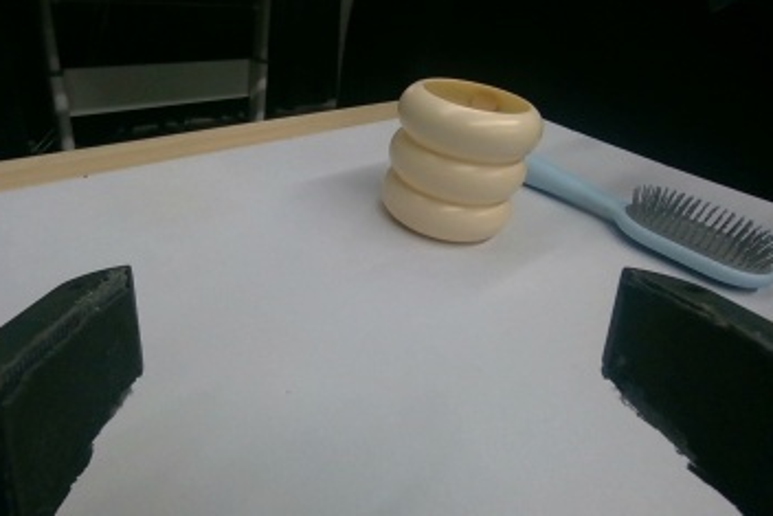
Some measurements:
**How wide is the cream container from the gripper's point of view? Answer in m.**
0.101

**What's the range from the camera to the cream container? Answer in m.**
0.316

